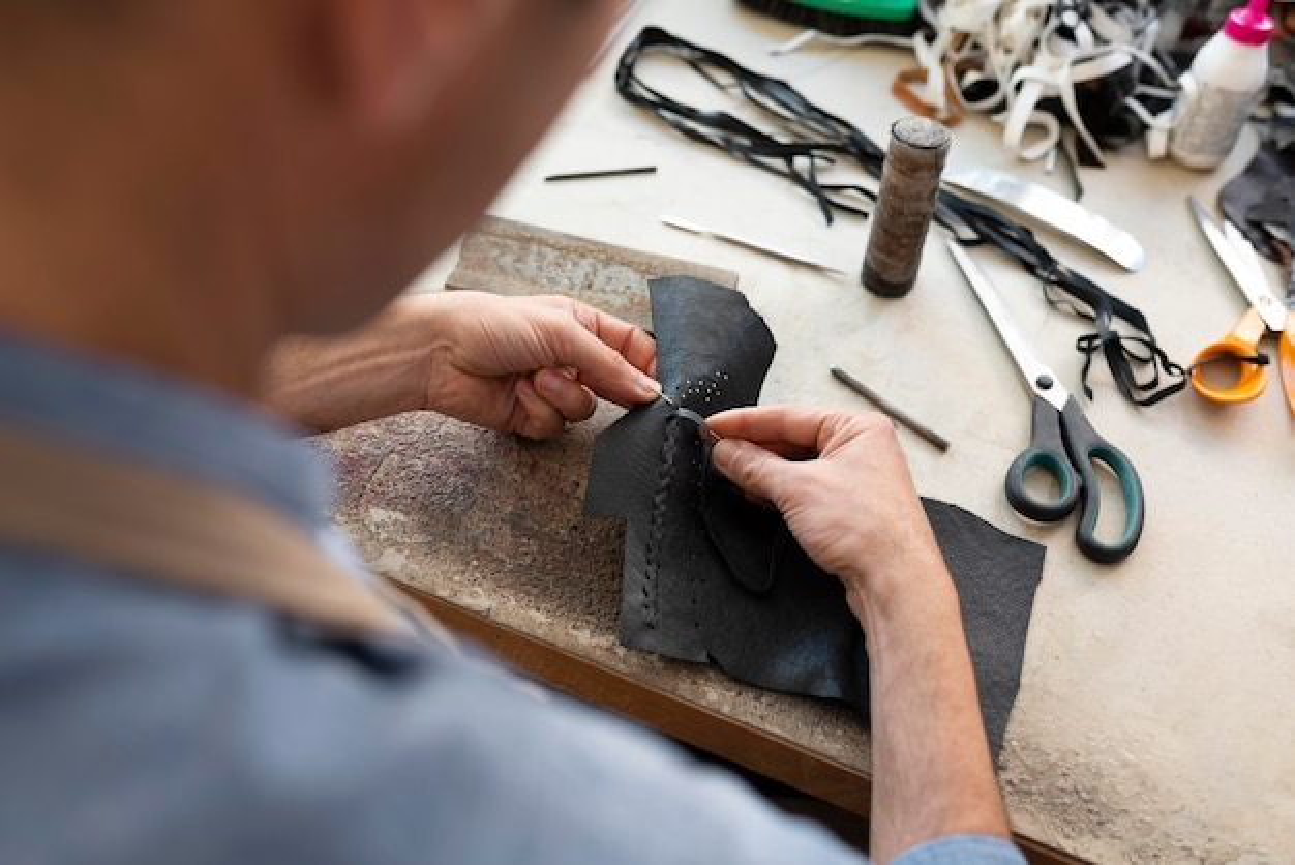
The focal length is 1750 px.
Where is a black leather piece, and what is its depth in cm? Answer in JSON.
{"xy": [751, 551], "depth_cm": 88.7}
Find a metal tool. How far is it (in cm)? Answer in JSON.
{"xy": [1060, 439], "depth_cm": 95.7}
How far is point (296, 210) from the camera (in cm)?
56.3
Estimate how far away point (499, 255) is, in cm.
104.8
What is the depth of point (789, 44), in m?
1.258
